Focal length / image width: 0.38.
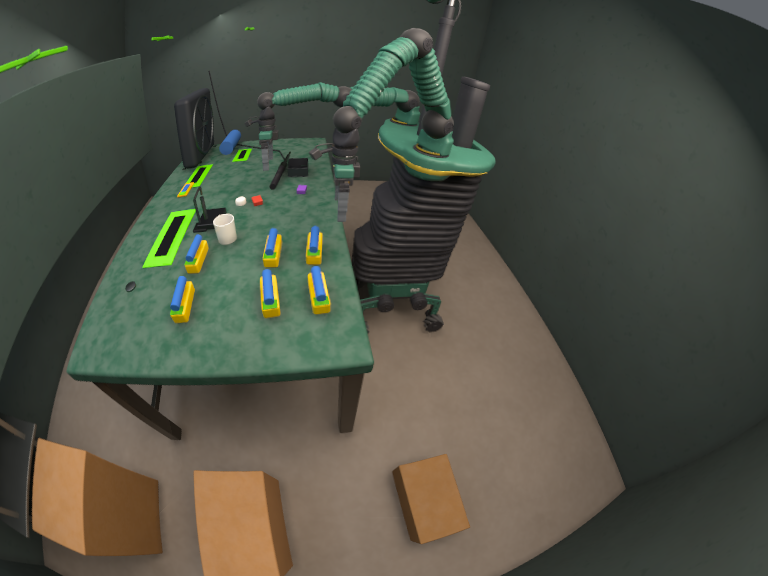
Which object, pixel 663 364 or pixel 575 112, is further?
pixel 575 112

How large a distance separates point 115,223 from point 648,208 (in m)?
3.910

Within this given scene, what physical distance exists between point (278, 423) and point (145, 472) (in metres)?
0.790

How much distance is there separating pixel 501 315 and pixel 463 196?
1.117m

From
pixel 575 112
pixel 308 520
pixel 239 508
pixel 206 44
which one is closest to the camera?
pixel 239 508

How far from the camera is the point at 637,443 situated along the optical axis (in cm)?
108.4

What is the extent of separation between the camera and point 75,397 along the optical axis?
957 millimetres

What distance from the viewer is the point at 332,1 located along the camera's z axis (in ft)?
5.279

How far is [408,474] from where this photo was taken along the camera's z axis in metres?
1.018

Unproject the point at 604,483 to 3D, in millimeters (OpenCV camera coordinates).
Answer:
(1333, 1182, 1116)

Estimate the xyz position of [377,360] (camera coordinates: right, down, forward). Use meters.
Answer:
(-0.036, 0.403, 1.587)

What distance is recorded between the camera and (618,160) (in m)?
1.192

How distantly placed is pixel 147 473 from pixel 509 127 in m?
3.413

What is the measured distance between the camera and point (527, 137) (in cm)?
190.7

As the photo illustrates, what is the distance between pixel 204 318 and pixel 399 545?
1.200 metres

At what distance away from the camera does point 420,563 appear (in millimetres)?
859

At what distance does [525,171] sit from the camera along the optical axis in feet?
6.598

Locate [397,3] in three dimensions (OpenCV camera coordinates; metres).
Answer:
(0.120, -2.539, 1.715)

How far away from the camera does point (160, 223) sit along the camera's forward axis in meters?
0.958

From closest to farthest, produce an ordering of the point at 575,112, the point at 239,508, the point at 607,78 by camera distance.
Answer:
the point at 239,508
the point at 607,78
the point at 575,112

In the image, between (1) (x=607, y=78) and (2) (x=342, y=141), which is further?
(1) (x=607, y=78)

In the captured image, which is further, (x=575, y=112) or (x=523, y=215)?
(x=523, y=215)

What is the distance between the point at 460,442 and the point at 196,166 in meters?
2.079
